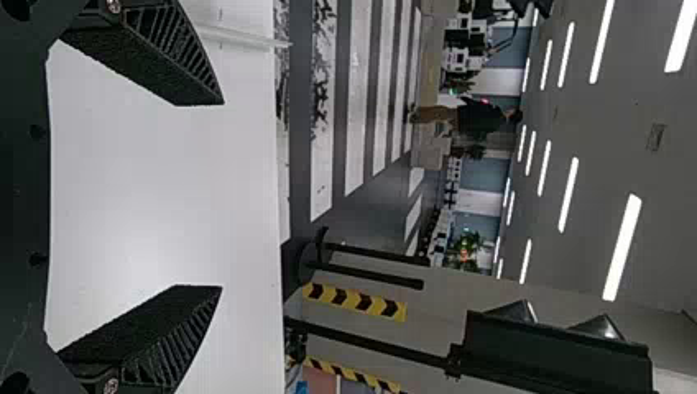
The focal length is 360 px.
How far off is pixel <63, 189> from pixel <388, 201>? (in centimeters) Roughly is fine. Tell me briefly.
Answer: As the crow flies, pixel <388, 201> to pixel <63, 189> is 498 centimeters.
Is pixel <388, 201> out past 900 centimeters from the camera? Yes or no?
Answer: no
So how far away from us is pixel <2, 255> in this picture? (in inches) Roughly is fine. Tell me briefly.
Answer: The depth of pixel <2, 255> is 5 inches.
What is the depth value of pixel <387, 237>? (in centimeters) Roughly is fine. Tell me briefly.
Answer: Pixel <387, 237> sits 551 centimeters from the camera.
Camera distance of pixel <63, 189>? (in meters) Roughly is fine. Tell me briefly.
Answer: Pixel <63, 189> appears at a camera distance of 0.33 meters.
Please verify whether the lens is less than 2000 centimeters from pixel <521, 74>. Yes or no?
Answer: yes
